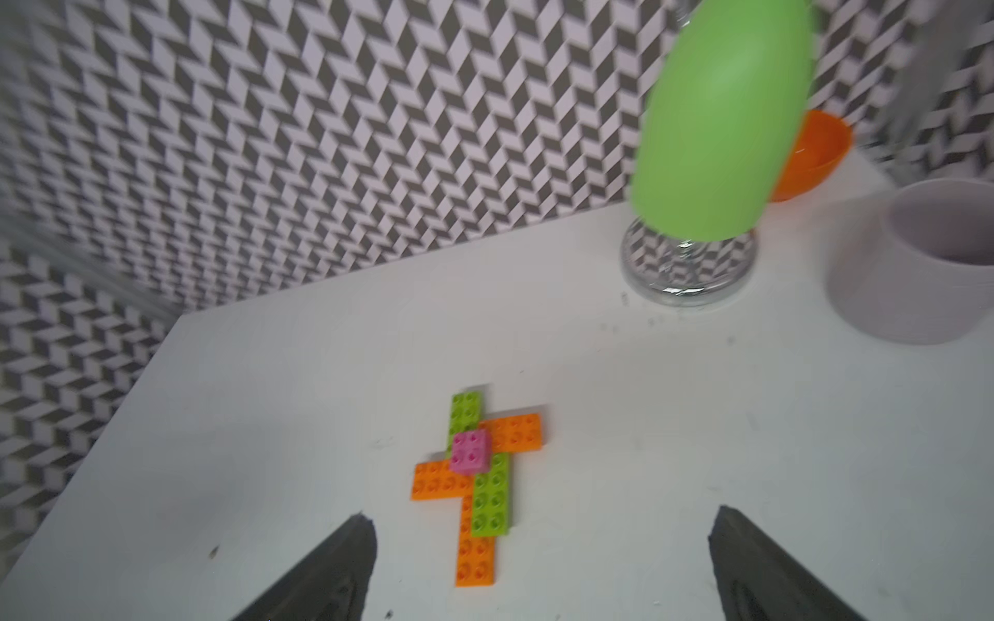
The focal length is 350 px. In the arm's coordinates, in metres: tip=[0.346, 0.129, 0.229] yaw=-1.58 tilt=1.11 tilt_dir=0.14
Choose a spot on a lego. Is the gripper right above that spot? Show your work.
Lego: at (473, 467)
Where the gripper would land: (589, 563)
Error right in the image ≈ -0.086 m
Error up in the image ≈ 0.062 m
Image right, in the arm's axes = (cos(yaw), sin(yaw)) = (cos(-1.58), sin(-1.58)) = (-0.009, -1.000)
Image up, in the arm's axes = (-sin(yaw), cos(yaw)) = (1.000, -0.009)
Move = error right * image right + error up * image up = -0.086 * (-0.009, -1.000) + 0.062 * (1.000, -0.009) = (0.063, 0.085) m
New position = tip + move = (0.346, 0.129) + (0.063, 0.085) = (0.409, 0.214) m
Distance to move = sqrt(0.063^2 + 0.085^2) = 0.106 m
Lined up (within 0.02 m)? 0.106 >= 0.02, so no
